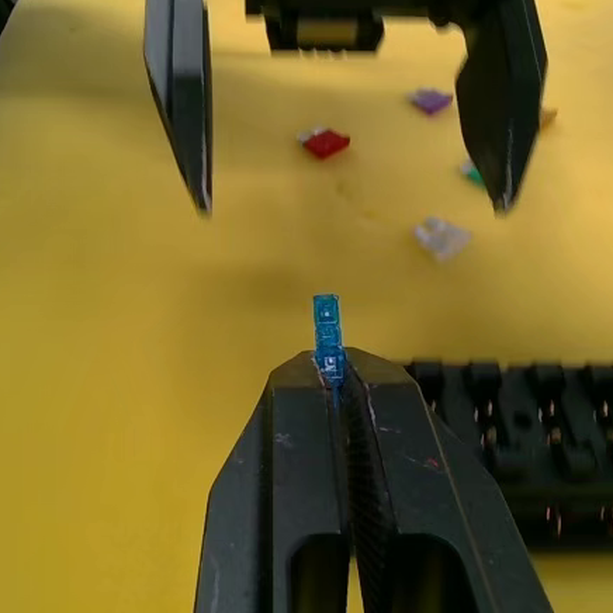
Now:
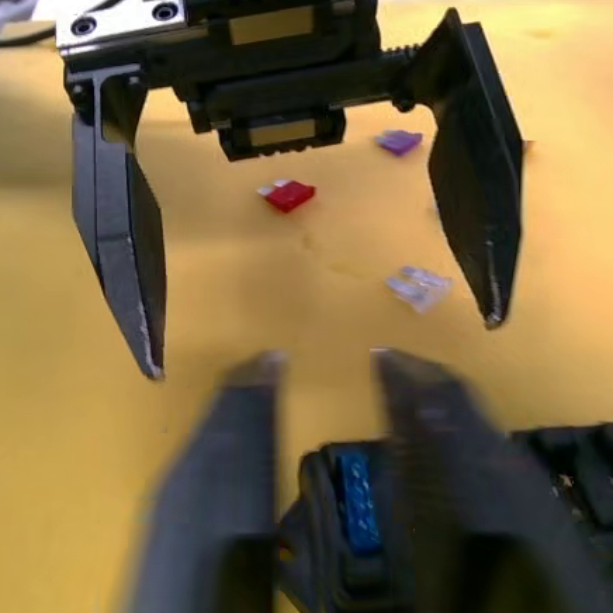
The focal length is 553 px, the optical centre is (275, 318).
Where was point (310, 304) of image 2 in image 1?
[340, 244]
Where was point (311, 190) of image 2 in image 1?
[346, 140]
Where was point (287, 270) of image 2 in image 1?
[321, 212]
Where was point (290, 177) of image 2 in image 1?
[327, 126]
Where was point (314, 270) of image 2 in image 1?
[345, 214]
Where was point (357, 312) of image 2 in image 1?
[383, 255]
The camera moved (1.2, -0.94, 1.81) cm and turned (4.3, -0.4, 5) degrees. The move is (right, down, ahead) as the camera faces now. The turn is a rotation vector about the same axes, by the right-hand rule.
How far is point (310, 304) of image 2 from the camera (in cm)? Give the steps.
In image 1: (340, 244)
Lens distortion: small
Without the rotation = (340, 244) rotated by (-4.3, 0.4, -5) degrees = (339, 280)
Shift in x = 339 - 310 = 29 px
Pixels from centre = 339 - 275 = 64 px
Depth = (focal length * move right - pixels from centre * move ahead) / shift = (553 * 1.2 - 64 * 1.81) / 29 = (663.6 - 115.84) / 29 = 547.76 / 29 = 18.9 cm
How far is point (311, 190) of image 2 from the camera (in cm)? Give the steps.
In image 1: (346, 140)
Lens distortion: small
Without the rotation = (346, 140) rotated by (-4.3, 0.4, -5) degrees = (335, 179)
Shift in x = 335 - 311 = 24 px
Pixels from centre = 335 - 275 = 60 px
Depth = (focal length * move right - pixels from centre * move ahead) / shift = (553 * 1.2 - 60 * 1.81) / 24 = (663.6 - 108.6) / 24 = 555 / 24 = 23.1 cm
